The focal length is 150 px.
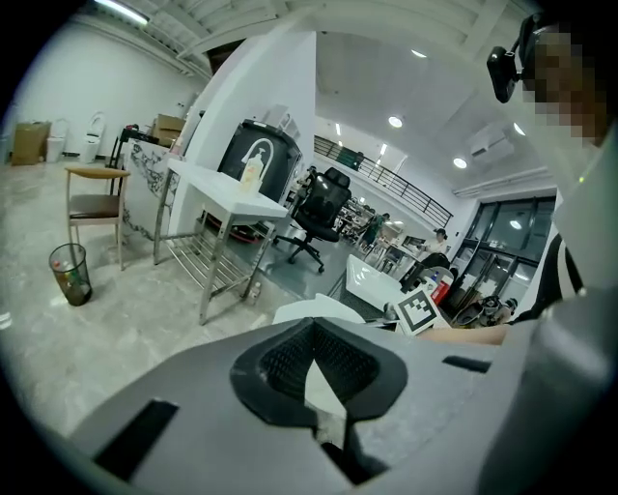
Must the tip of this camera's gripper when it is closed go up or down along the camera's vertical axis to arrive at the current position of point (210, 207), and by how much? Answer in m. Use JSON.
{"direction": "up", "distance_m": 0.248}

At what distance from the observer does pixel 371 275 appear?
687mm

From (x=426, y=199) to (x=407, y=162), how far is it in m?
1.774

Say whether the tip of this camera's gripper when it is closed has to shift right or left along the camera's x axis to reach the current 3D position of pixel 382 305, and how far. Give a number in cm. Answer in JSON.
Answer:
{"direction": "right", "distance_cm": 21.9}

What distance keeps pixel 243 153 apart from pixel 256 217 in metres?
0.874

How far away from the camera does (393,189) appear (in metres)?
5.479

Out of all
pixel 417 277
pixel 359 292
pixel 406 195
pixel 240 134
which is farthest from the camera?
pixel 406 195

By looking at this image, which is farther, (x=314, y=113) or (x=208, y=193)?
(x=314, y=113)

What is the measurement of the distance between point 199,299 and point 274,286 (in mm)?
567

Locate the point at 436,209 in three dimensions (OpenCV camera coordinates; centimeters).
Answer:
(524.8, -148.8, 489.1)

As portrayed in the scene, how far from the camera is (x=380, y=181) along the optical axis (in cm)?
565.8

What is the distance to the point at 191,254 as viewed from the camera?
1.166m

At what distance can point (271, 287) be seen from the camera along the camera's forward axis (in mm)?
1054

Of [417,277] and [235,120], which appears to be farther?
[235,120]

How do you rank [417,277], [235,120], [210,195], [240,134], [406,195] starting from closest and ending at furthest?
[210,195] < [417,277] < [235,120] < [240,134] < [406,195]

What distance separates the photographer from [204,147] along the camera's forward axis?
863 millimetres

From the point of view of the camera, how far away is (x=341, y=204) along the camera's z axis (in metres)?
1.814

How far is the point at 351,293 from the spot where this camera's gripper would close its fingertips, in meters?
0.377

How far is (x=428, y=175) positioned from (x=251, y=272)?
291.91 inches

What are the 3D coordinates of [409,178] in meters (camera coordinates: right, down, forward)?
(4.197, -2.828, 5.194)

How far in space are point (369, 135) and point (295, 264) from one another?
22.480 ft

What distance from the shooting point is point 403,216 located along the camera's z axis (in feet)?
17.863

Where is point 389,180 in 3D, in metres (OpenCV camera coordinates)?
(3.314, -2.727, 5.434)

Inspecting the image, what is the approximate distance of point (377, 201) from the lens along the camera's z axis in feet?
18.517

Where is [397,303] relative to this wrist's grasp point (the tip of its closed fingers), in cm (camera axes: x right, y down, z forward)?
(13.4, 4.2, 10.1)

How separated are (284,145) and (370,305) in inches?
51.18
